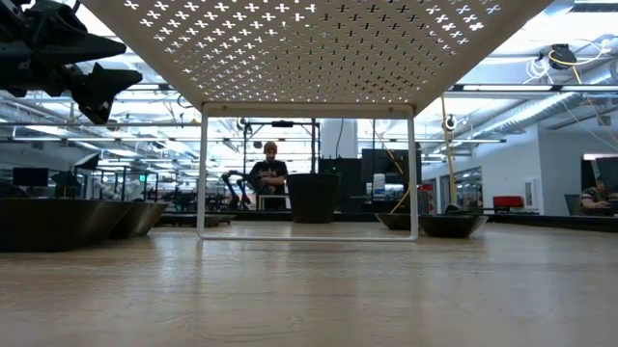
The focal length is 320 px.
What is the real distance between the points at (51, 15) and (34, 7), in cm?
6.7
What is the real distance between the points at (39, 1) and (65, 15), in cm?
2.6
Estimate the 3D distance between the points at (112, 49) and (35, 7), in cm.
12.2
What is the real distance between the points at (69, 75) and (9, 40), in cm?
9.4
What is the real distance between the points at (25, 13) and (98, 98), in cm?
10.3
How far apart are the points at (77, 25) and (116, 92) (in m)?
0.104
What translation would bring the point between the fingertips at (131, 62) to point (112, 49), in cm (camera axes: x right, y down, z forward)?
-0.5, -0.4, -2.8
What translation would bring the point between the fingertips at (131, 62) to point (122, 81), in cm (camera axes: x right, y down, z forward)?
-2.2, 1.7, 1.7
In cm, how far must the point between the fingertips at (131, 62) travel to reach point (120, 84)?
3.5
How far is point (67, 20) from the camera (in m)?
0.385
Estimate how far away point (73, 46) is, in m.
0.328
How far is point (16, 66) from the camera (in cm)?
33.9
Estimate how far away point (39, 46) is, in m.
0.312
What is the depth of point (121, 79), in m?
0.386
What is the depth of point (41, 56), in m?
0.315
